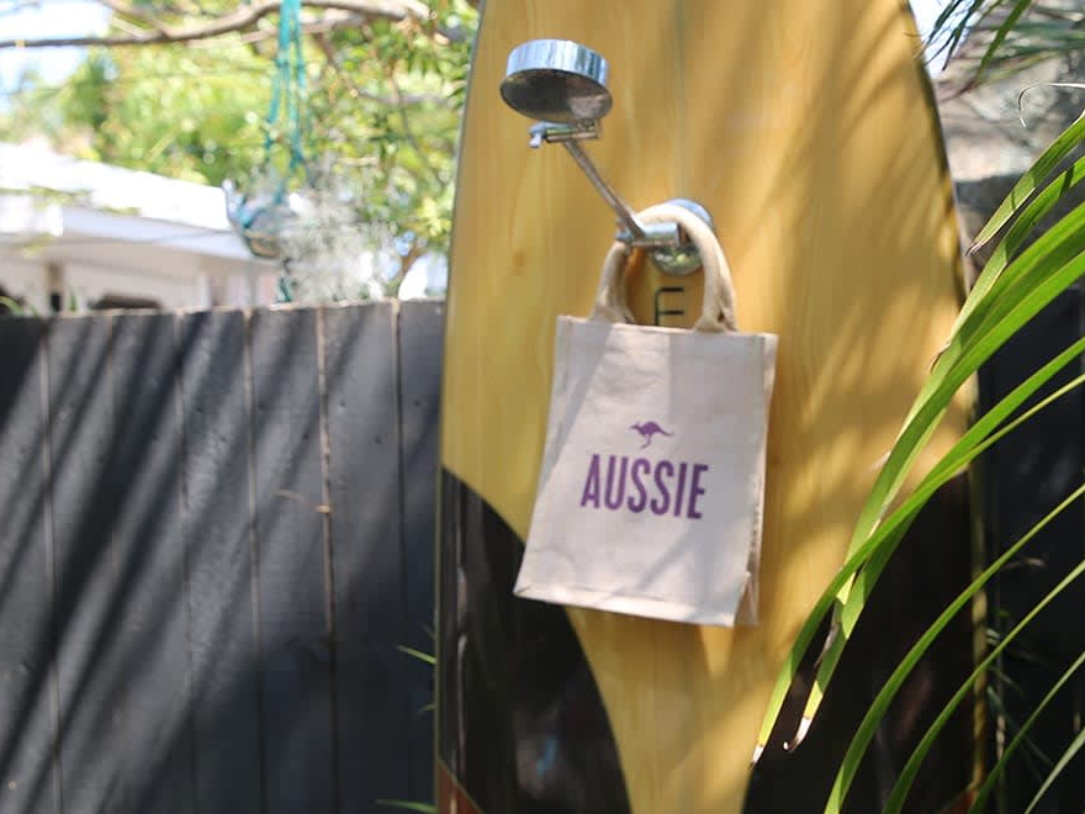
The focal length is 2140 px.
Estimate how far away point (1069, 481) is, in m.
2.75
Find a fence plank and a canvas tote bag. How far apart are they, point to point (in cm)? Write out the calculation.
Fence plank: pixel (421, 523), depth ≈ 302.2 cm
Canvas tote bag: pixel (652, 458), depth ≈ 211.7 cm
Gap across the image ≈ 36.8 cm
Depth gap = 302.2 − 211.7 = 90.5 cm
Total distance = √(gap across the image² + depth gap²) = √(36.8² + 90.5²) = 97.7 cm
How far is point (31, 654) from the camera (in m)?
3.24
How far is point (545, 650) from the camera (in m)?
2.18
